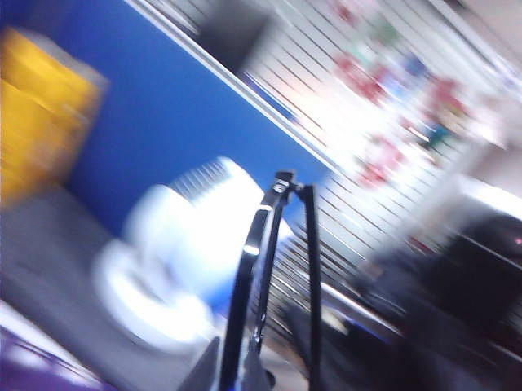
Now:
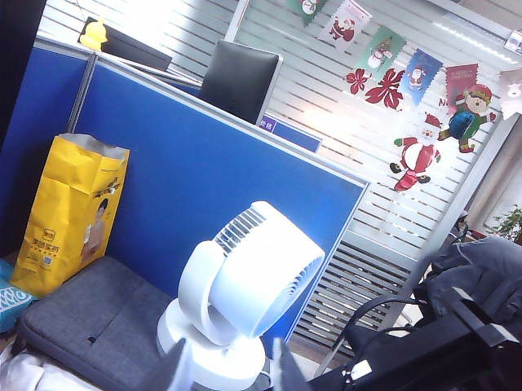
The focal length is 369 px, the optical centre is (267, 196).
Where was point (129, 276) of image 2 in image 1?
[78, 211]
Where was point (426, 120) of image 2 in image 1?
[404, 126]
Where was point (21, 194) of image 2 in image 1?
out of view
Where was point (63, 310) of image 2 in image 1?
[0, 231]
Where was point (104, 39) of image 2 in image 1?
out of view
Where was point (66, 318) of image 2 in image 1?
[2, 240]
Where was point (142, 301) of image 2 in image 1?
[87, 239]
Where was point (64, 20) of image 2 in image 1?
out of view
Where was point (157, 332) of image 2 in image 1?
[98, 274]
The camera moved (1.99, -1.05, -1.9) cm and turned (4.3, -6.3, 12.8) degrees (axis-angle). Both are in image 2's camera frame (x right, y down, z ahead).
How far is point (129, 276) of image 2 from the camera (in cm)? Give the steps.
In image 1: (78, 211)
Lens distortion: small
With the camera's turn undone = (78, 211) rotated by (-4.3, 6.3, -12.8) degrees = (135, 273)
Parallax in x = 135 - 129 = 6 px, too small to triangulate
Depth by eye ~ 74.3 cm
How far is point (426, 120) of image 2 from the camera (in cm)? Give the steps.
In image 1: (404, 126)
Lens distortion: small
With the camera's turn undone = (404, 126) rotated by (-4.3, 6.3, -12.8) degrees = (433, 118)
Parallax in x = 433 - 426 = 7 px, too small to triangulate
Depth by eye ~ 168.9 cm
